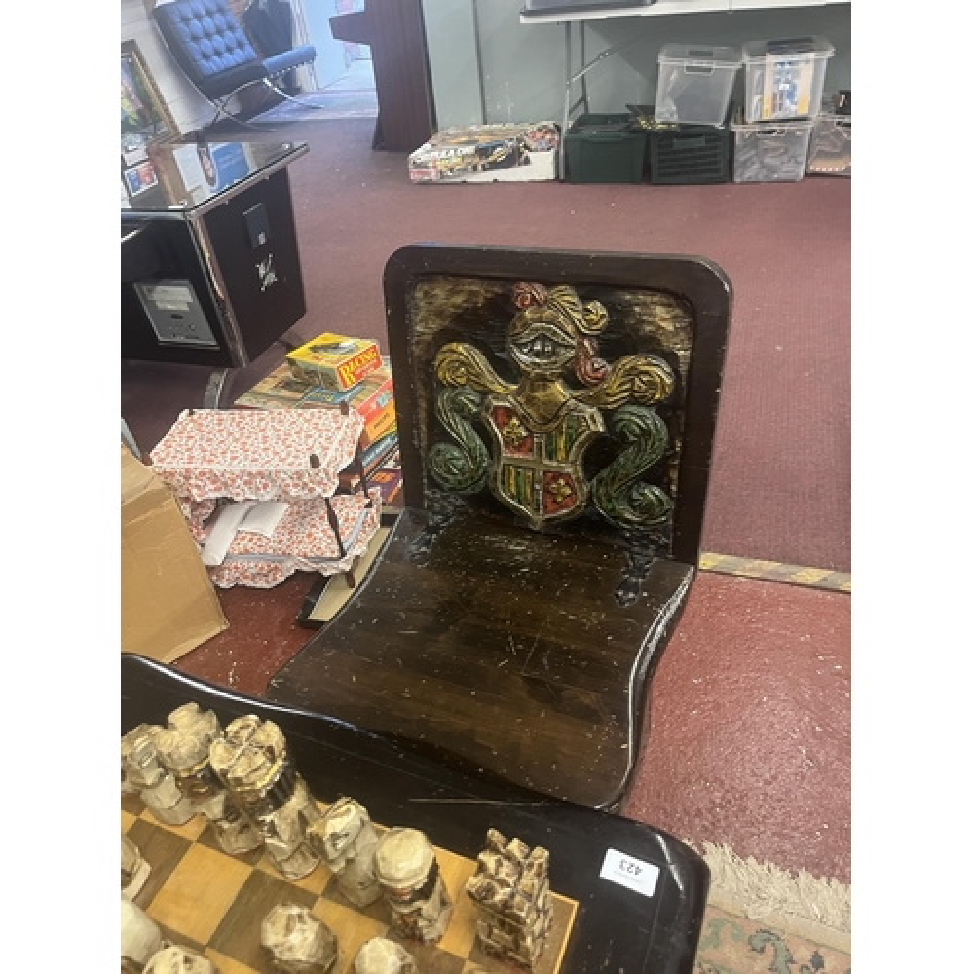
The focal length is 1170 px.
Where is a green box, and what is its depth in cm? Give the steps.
Location: (604, 150)
Opposite edges: (565, 147), (645, 154)
Apparent span = √((645 − 565)² + (154 − 147)²) = 80 px
True span ≈ 33.3 cm
Distance = focal length × true span ÷ apparent span = 1170 × 33.3 ÷ 80 = 487.0 cm
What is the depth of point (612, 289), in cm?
213.9
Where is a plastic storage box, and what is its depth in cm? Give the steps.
Location: (784, 78)
Opposite edges: (745, 113), (826, 41)
Apparent span = √((826 − 745)² + (113 − 41)²) = 108 px
True span ≈ 42.1 cm
Distance = focal length × true span ÷ apparent span = 1170 × 42.1 ÷ 108 = 456.1 cm
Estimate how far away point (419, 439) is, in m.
2.378
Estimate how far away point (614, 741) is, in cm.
210.7
